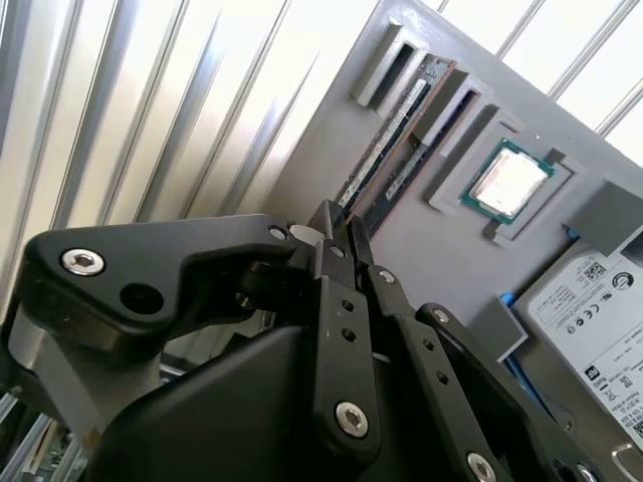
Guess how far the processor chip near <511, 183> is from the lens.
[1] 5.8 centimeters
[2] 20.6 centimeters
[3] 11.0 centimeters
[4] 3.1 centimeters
[2]
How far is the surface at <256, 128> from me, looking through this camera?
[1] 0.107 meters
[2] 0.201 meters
[2]
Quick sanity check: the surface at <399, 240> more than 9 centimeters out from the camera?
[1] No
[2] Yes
[2]
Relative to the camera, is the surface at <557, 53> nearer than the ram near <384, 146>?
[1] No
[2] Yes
[1]
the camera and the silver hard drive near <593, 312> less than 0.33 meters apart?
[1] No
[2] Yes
[2]
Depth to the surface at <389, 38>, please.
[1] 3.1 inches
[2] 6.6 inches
[2]
